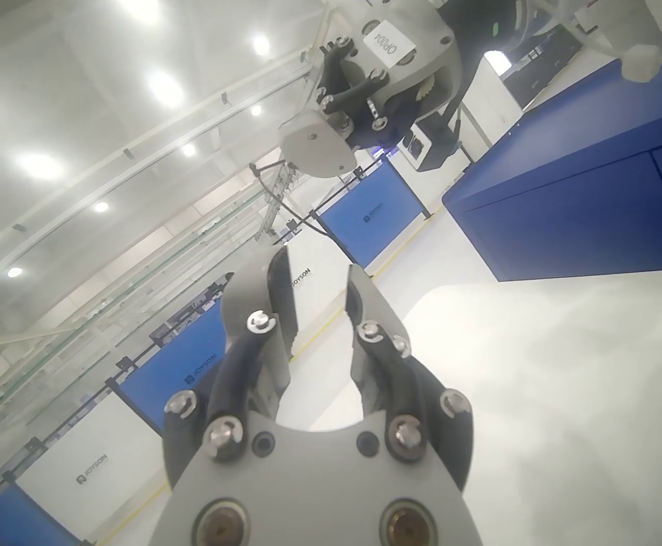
### The point at [130, 490] is it farther from camera than the point at [468, 121]? True or false?
false

### How far into the scene is the point at [136, 46], counting from the camera (metres)?
approximately 2.8 metres

### What's the distance from my viewpoint to the point at [556, 73] (metres)?
approximately 4.1 metres

### what is distance between the point at [130, 490] and the point at [312, 57]
[metres]
approximately 6.6 metres

### The point at [312, 57] further away than the point at [286, 193]? True or false?
false

### Estimate how far from the lens the point at [61, 121] is. [metres]
approximately 2.8 metres

